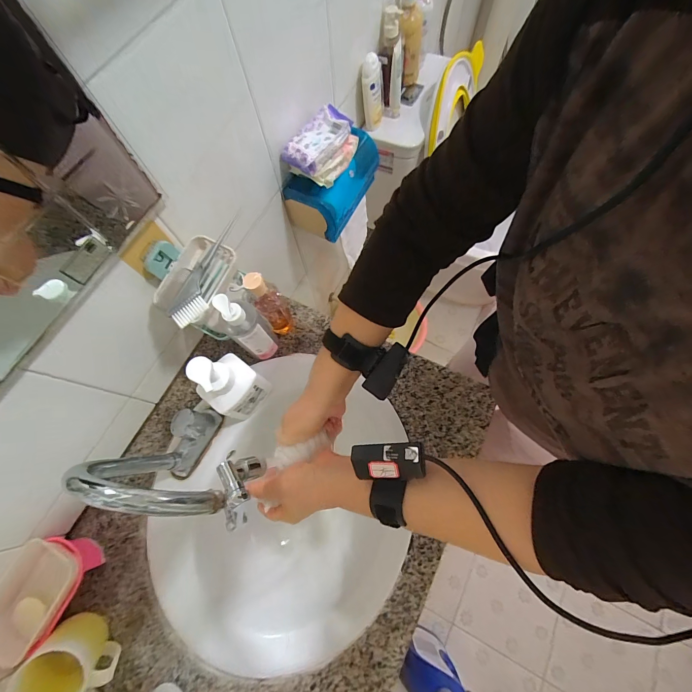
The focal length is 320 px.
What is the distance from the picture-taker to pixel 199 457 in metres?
0.572

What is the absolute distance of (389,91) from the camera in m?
0.845

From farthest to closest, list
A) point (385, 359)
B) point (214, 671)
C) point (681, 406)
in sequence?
point (214, 671)
point (385, 359)
point (681, 406)

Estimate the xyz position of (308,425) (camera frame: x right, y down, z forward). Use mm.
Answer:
(-47, 99, 401)

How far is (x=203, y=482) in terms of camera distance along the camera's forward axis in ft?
1.856

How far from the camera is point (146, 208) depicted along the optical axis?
419 mm

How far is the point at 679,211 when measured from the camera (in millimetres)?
167

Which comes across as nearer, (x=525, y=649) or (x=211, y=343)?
(x=211, y=343)

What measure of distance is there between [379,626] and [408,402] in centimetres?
34.6

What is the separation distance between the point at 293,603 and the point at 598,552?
491 millimetres

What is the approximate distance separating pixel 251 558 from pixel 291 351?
0.386 metres

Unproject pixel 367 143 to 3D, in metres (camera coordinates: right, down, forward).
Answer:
(0.050, -0.469, 0.747)

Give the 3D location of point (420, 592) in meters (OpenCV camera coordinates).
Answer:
(0.117, 0.383, 0.501)

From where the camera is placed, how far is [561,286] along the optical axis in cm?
23.7

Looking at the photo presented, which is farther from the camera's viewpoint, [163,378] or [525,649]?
[525,649]

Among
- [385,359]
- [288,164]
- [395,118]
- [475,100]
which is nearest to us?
[475,100]

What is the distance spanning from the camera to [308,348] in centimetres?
64.5

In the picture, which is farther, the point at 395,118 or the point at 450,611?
the point at 450,611

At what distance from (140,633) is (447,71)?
1317 mm

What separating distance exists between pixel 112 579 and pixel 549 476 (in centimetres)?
67.4

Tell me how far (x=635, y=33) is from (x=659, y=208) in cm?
8.3

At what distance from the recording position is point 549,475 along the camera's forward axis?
271mm

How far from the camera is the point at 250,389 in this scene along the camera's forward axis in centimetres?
52.6
